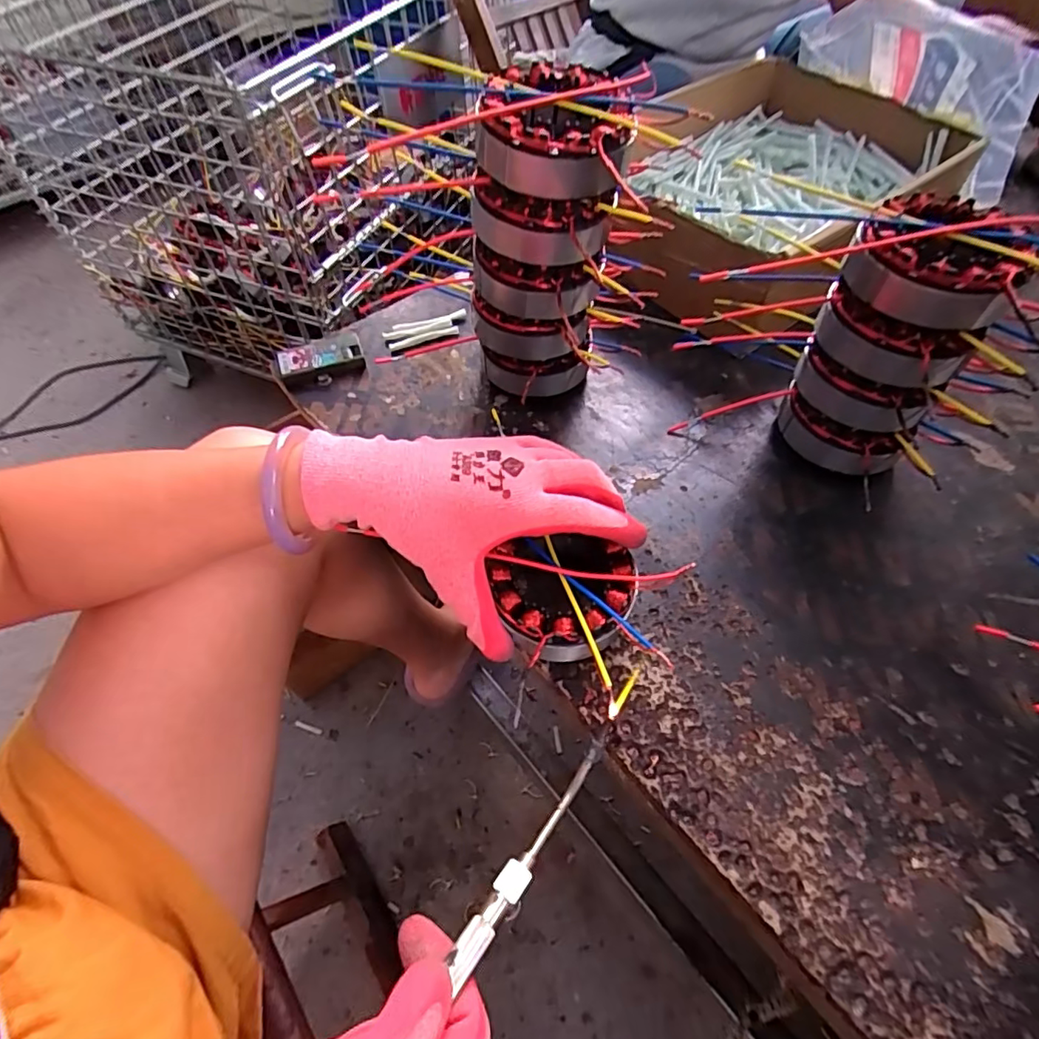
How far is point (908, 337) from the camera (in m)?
0.319
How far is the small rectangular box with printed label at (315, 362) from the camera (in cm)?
46.5
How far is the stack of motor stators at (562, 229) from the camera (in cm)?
38.0
